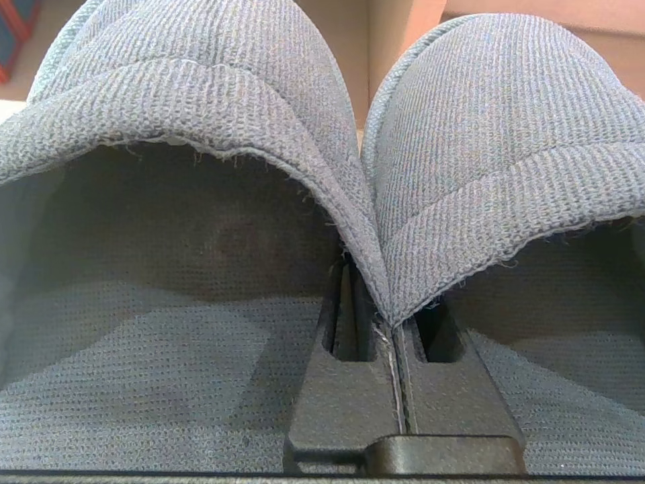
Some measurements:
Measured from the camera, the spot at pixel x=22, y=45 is 80.4 centimetres away.
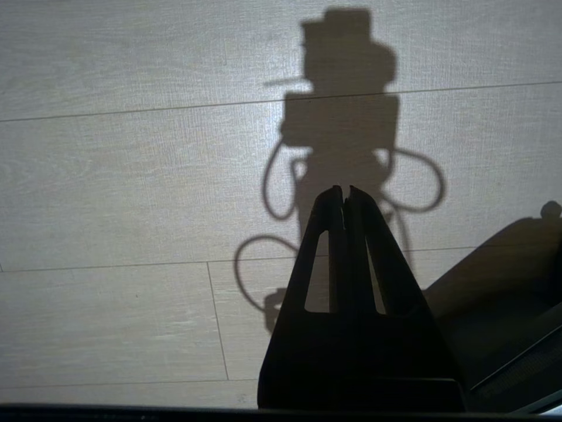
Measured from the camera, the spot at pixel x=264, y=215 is 48.4 centimetres away.
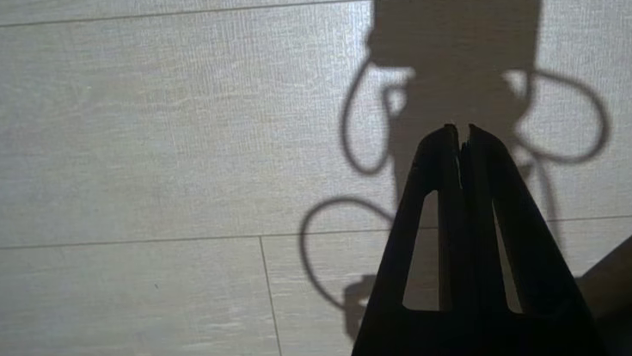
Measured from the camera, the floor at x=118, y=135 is 51.2 centimetres away.
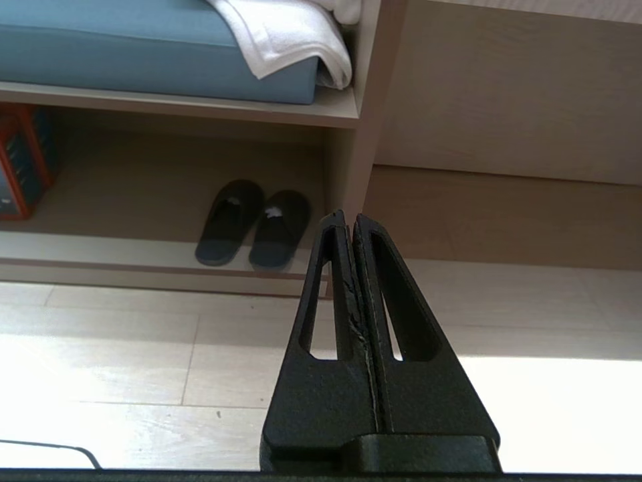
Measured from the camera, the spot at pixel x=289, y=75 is 63.3 centimetres away.
